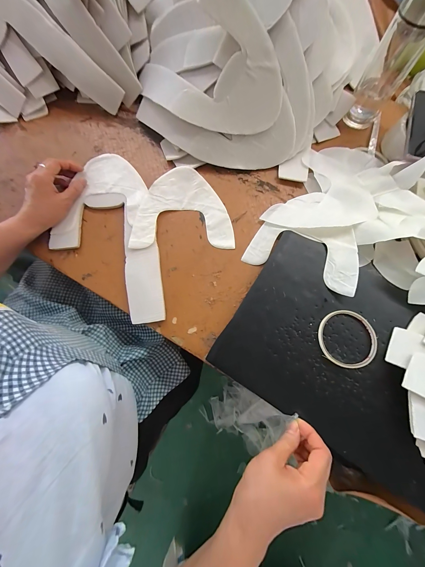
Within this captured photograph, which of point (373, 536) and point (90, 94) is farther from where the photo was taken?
point (373, 536)

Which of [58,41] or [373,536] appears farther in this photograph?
[373,536]

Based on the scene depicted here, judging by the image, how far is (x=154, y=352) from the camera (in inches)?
16.62

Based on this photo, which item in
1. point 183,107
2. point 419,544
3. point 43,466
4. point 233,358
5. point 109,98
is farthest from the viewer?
point 419,544

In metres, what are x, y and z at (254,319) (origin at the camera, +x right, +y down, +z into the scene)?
(0.067, 0.055, 0.352)

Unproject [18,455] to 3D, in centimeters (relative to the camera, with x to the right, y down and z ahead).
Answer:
(-13.4, 11.8, 16.5)

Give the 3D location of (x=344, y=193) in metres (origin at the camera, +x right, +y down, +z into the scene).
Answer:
(0.241, -0.165, 0.389)

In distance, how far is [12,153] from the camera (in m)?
0.454

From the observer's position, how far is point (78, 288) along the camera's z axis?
1.611 feet

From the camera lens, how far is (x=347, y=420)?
0.318m

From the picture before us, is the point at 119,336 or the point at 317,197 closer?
the point at 317,197

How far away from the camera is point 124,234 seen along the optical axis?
0.406 meters

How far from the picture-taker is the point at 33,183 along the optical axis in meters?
0.369

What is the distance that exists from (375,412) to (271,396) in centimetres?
14.9

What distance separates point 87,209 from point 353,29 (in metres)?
0.612

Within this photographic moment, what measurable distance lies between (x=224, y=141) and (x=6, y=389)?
461mm

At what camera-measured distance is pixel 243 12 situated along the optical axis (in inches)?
11.97

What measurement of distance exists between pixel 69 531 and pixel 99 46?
680 mm

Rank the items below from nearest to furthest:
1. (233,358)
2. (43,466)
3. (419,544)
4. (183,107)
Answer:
(43,466), (233,358), (183,107), (419,544)

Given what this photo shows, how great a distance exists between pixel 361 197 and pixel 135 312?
44.0 cm

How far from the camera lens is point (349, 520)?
2.883 ft

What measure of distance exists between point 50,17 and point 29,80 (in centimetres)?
11.7

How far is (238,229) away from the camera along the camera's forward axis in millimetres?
413
